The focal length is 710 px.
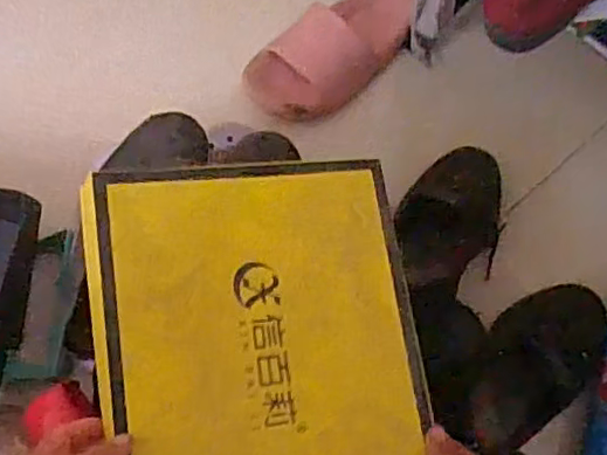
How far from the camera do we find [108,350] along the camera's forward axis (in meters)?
0.509

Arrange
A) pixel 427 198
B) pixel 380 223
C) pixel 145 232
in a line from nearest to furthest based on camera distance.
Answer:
1. pixel 145 232
2. pixel 380 223
3. pixel 427 198

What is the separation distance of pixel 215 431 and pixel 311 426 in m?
0.072

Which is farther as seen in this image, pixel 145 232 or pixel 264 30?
pixel 264 30

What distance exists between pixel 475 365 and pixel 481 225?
15.0 centimetres

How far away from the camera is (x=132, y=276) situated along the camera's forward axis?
51.8cm

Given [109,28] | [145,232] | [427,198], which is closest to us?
[145,232]

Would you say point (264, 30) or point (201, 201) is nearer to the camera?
point (201, 201)

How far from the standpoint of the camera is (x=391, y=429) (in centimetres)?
54.1

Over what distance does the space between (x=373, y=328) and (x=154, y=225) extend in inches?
7.37

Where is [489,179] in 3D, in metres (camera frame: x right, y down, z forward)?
(0.198, -0.051, 0.769)

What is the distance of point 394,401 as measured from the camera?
54.9 centimetres

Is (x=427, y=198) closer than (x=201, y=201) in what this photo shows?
No

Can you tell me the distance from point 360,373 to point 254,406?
3.40 inches

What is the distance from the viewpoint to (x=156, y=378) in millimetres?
515

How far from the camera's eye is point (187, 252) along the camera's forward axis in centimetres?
53.2

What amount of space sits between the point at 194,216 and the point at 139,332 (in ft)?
0.310

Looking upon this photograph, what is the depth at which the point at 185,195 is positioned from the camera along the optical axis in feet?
1.744

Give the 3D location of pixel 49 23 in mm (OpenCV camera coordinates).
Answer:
(-329, -264, 916)

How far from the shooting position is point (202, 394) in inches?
20.53

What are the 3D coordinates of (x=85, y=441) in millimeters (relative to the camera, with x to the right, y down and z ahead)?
(-155, 153, 504)

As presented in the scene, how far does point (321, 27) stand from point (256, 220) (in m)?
0.367

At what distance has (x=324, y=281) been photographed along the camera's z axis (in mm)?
563
